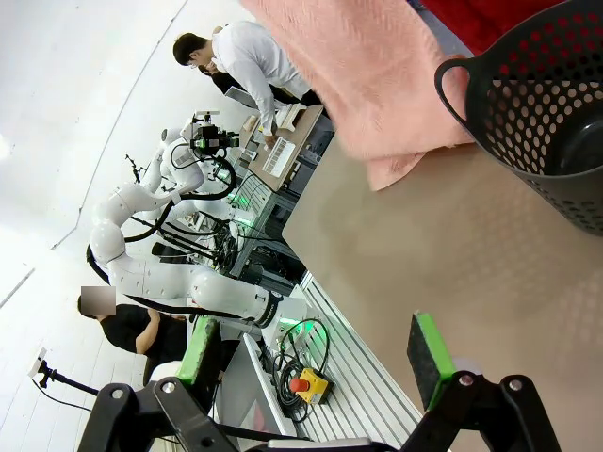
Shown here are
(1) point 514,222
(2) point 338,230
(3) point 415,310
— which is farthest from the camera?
(2) point 338,230

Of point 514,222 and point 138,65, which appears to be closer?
point 514,222

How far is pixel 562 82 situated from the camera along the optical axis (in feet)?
1.069

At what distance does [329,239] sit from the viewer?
91.9 cm

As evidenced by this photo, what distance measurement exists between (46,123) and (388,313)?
386.1 centimetres

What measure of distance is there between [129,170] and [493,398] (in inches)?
149.37

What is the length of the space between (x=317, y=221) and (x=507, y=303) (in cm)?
66.9

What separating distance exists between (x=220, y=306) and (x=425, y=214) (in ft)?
2.098

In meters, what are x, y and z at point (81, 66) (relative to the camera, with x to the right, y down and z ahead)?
(-2.313, -1.727, 2.728)

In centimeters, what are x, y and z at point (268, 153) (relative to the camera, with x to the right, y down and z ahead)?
(-24.6, -55.1, 237.2)

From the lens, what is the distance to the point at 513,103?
1.160 ft

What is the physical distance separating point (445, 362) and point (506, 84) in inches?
15.13

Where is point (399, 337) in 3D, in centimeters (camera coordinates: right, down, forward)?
(17.0, 18.6, 56.1)

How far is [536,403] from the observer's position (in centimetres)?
8.3

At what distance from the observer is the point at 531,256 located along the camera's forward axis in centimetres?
40.1

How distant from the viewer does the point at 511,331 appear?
1.262 feet

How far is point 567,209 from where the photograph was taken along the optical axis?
279mm

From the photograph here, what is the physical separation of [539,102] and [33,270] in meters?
3.559

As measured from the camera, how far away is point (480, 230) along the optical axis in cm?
50.2

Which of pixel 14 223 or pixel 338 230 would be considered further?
pixel 14 223

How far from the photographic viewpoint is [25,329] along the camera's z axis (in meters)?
1.893

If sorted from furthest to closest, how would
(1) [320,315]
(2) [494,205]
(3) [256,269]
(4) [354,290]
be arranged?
(3) [256,269] → (1) [320,315] → (4) [354,290] → (2) [494,205]

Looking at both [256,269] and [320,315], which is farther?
[256,269]
